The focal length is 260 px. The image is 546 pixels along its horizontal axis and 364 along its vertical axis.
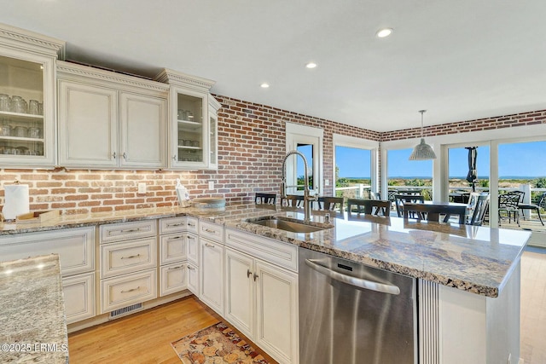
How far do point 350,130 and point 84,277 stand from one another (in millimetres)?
4885

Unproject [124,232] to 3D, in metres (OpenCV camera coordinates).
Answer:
(-1.31, 0.44, 2.26)

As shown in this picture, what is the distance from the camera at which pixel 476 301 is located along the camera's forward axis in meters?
0.88

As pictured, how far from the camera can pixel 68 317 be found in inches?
79.7

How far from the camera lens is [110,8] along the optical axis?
1686mm

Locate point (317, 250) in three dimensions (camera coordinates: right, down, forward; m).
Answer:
(0.23, 0.36, 1.33)

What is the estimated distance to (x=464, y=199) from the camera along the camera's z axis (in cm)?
505

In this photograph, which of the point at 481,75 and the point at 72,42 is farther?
the point at 481,75

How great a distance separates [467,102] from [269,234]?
12.7 ft

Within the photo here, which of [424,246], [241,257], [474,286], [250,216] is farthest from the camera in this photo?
[250,216]

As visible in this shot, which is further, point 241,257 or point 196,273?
point 196,273

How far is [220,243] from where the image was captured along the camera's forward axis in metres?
2.08

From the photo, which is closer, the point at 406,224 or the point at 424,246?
the point at 424,246

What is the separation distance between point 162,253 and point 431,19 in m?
2.92

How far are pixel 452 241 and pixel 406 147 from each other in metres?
4.91

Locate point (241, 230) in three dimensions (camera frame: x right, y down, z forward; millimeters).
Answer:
(-233, 354, 1869)

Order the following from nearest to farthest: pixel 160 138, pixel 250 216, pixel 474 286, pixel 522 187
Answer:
pixel 474 286 → pixel 250 216 → pixel 160 138 → pixel 522 187

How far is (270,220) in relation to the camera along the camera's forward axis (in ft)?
7.45

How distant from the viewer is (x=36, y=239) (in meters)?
1.88

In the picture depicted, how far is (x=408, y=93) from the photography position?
3.34 meters

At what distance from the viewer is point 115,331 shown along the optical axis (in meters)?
2.14

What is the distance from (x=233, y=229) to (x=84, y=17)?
5.98 ft

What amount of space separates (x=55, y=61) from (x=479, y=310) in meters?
3.09
